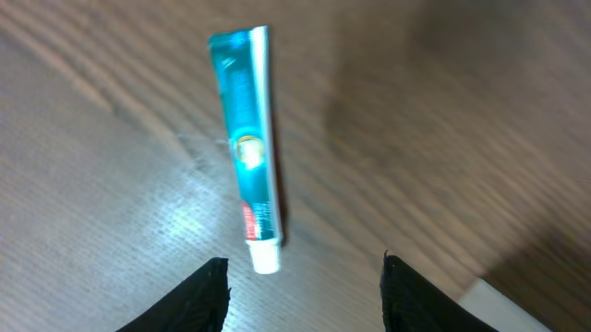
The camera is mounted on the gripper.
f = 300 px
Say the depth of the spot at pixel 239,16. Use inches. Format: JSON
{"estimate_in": 6.9}
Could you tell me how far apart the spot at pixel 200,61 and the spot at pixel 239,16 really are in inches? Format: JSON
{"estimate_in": 1.4}
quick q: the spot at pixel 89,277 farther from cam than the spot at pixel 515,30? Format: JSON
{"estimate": true}
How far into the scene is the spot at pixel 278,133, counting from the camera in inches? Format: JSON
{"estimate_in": 7.4}
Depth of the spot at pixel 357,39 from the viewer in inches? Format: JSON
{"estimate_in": 7.0}
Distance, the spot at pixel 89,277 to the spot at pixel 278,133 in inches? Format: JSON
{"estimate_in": 6.5}
